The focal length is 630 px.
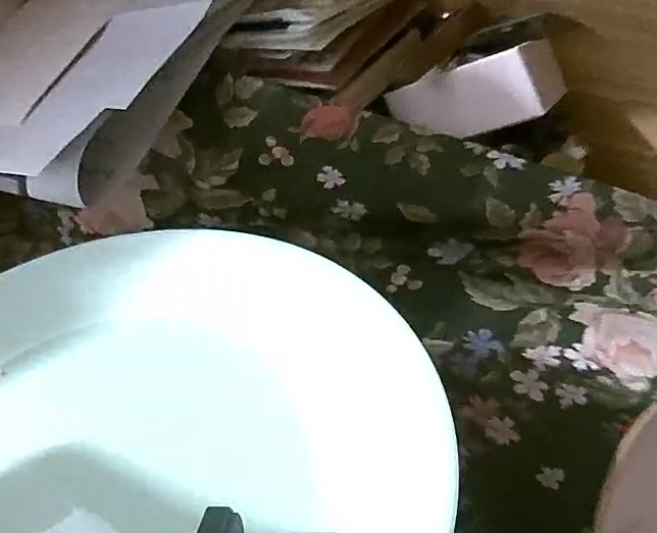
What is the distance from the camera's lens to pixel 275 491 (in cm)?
13.3

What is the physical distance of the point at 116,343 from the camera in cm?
15.8

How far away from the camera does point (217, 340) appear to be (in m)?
0.153

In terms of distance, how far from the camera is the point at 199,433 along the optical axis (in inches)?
5.66

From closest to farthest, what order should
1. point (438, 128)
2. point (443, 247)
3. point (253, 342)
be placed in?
1. point (253, 342)
2. point (438, 128)
3. point (443, 247)

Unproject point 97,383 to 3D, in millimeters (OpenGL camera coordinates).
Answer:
(-60, -29, -154)

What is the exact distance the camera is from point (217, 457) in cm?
14.0

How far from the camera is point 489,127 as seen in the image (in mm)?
277

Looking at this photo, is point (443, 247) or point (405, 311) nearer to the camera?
point (405, 311)

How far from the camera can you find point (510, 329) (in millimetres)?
268

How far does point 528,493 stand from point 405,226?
0.445ft

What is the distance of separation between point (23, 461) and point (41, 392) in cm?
1.9

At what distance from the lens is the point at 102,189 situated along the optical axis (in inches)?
9.60

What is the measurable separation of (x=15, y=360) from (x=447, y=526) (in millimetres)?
126

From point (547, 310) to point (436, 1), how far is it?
18.2 centimetres

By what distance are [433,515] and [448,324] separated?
0.174 m

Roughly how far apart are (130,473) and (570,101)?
29.5 cm

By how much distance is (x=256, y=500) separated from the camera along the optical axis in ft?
0.434

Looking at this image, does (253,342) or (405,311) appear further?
(405,311)

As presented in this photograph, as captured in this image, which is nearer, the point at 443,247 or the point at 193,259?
the point at 193,259

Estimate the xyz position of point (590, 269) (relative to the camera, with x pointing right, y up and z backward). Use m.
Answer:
(0.129, 0.002, -0.294)

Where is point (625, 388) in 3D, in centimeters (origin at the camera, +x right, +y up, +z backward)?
(12.3, -4.7, -23.7)

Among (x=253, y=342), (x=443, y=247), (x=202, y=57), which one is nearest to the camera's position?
(x=253, y=342)
